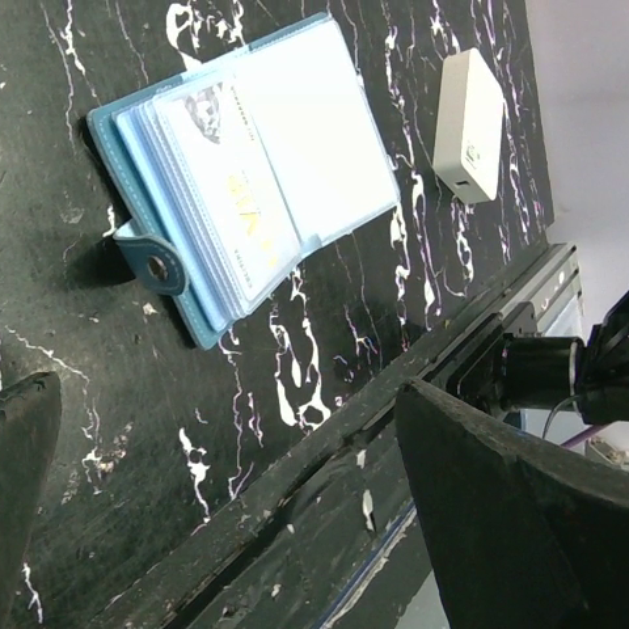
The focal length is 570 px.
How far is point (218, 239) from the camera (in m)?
0.23
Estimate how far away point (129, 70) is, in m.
0.22
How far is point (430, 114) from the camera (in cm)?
42.3
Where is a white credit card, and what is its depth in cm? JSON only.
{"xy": [205, 112], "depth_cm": 23.1}
